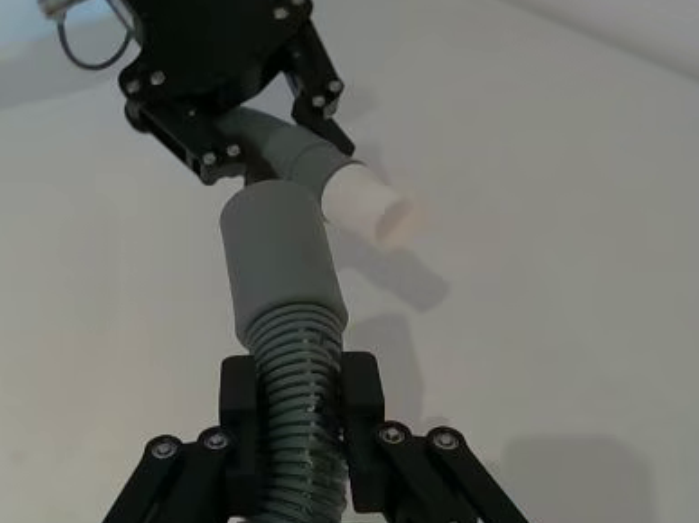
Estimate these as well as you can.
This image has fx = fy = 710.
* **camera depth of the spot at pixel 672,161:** 0.42 m
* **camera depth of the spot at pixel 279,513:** 0.15 m
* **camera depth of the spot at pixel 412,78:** 0.54 m
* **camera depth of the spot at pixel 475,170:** 0.44 m
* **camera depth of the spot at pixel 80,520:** 0.30 m
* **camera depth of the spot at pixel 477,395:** 0.33 m
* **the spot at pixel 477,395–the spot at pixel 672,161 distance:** 0.19 m
